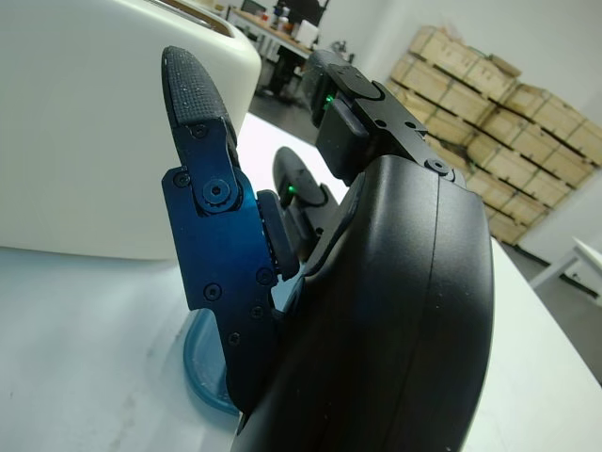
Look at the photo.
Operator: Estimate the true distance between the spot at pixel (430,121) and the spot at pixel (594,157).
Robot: 1.48m.
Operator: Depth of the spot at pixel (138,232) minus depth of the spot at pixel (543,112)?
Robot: -2.22m.
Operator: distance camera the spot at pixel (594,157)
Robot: 2.50m.
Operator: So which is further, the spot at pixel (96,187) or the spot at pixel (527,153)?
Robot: The spot at pixel (527,153).
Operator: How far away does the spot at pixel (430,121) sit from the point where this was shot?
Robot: 3.03m.
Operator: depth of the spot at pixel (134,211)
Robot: 0.20m.
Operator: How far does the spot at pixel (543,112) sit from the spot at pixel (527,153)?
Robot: 0.39m.
